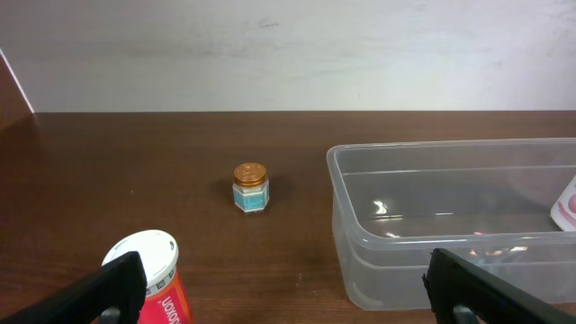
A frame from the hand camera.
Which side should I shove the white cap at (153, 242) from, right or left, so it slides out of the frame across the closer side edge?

Right

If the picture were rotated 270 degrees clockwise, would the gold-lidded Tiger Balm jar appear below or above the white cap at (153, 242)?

Above

